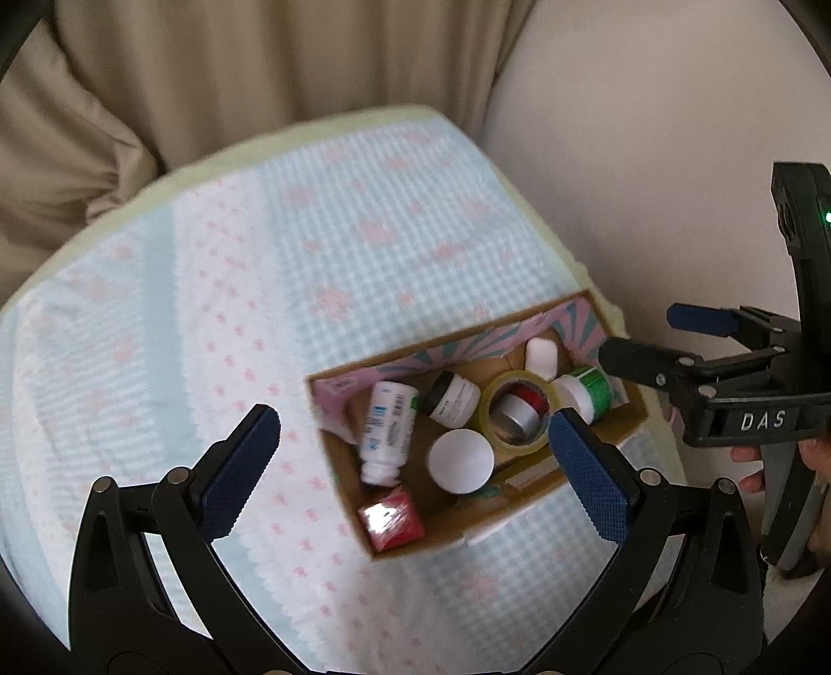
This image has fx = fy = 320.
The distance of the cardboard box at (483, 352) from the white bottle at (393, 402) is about 11.6 centimetres.
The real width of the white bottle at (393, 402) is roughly 4.5 centimetres.
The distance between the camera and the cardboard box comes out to 35.2 centimetres.
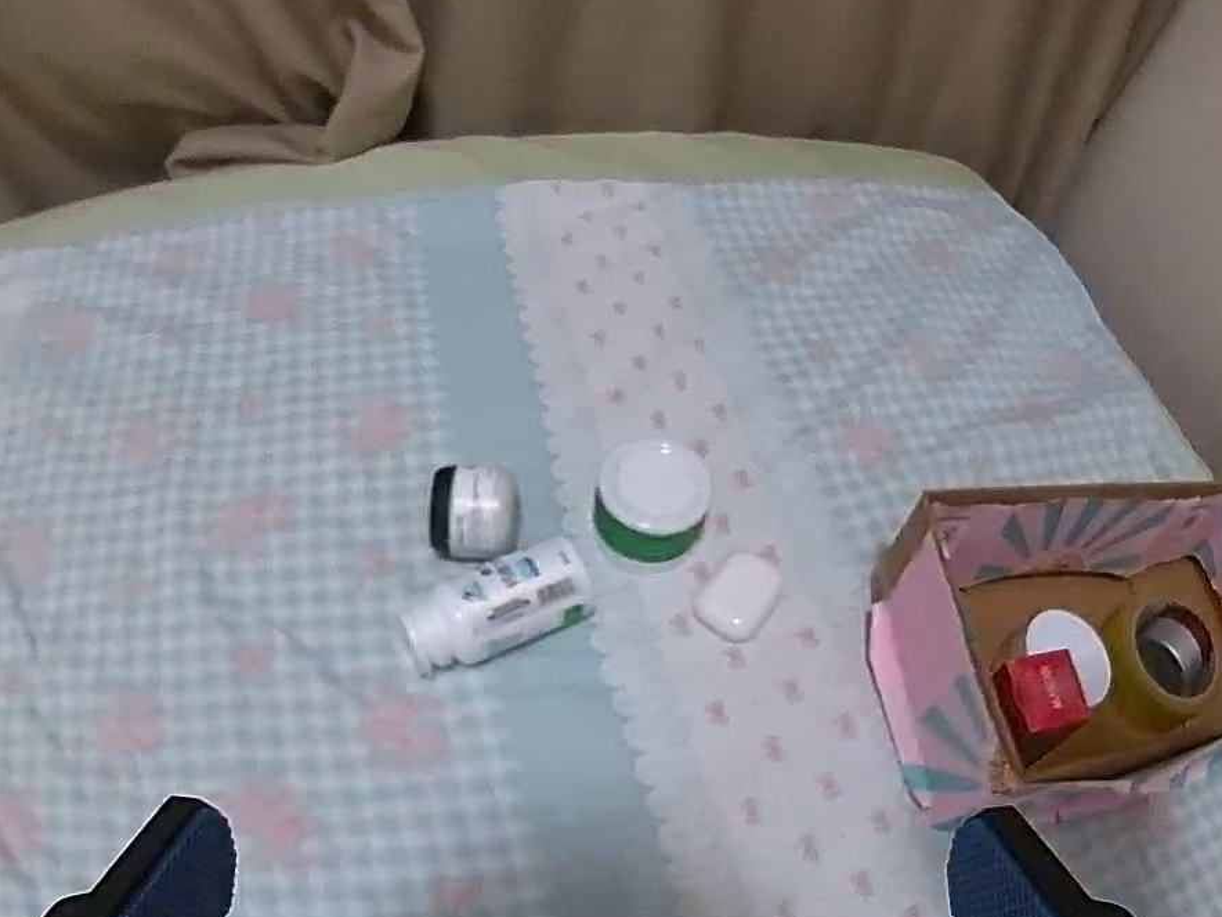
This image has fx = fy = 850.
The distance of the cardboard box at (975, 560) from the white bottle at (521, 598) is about 28.5 centimetres.
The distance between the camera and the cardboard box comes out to 50.4 centimetres.
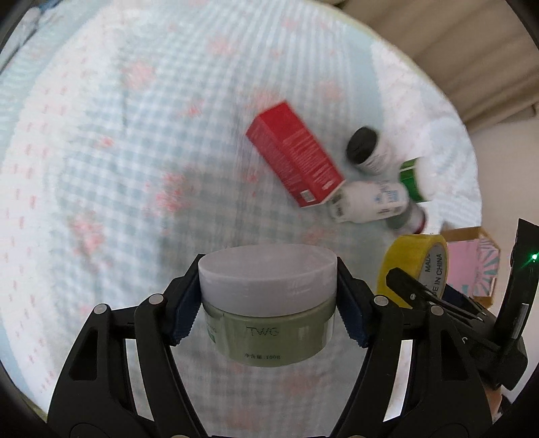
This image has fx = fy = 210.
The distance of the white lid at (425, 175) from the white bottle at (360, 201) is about 14.1 centimetres.
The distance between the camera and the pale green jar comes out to 6.8 centimetres.
